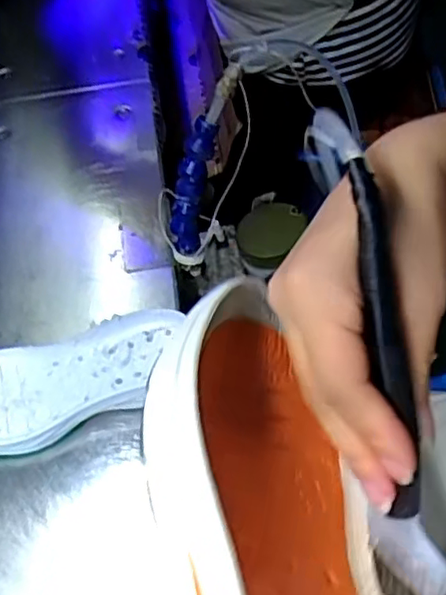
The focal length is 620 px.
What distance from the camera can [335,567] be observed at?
0.238m

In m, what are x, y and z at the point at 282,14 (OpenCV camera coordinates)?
(0.068, -0.316, 0.713)

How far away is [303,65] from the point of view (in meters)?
0.775

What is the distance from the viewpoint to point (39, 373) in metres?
0.491

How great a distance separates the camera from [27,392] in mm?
483

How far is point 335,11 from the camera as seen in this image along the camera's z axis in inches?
28.39

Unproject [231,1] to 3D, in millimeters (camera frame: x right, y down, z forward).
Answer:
(11, -340, 737)

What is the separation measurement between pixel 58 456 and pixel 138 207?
0.244 metres

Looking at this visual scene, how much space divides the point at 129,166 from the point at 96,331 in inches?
8.32

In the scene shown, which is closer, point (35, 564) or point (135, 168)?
point (35, 564)

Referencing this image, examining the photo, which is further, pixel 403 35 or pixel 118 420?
pixel 403 35

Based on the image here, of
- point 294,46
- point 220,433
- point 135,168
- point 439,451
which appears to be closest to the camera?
point 220,433

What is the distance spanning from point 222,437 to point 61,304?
32.9 cm

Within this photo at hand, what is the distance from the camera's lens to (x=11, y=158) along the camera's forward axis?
63.2 cm

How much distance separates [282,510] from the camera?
24.3cm

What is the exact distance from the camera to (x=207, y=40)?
814mm

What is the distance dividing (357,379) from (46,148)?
0.521m

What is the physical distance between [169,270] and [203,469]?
14.18 inches

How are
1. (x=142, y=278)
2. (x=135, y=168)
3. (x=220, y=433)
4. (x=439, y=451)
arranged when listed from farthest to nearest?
1. (x=135, y=168)
2. (x=142, y=278)
3. (x=439, y=451)
4. (x=220, y=433)

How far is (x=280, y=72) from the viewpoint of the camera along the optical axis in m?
0.776

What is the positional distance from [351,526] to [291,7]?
0.619 m

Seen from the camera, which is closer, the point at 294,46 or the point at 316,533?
the point at 316,533

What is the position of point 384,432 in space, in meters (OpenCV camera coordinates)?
(0.053, 0.044, 0.198)
